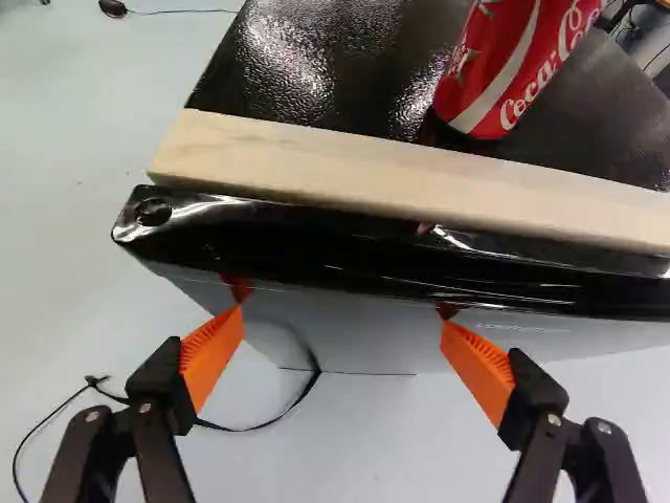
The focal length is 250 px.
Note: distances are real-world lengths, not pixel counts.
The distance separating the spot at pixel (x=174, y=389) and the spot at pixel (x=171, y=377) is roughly 0.6 cm.
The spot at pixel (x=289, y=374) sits 76.7 cm from the camera.
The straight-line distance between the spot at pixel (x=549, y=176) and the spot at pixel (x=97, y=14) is 267.3 cm.
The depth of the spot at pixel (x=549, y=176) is 15.9 cm.
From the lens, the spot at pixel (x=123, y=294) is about 79.3 cm away.
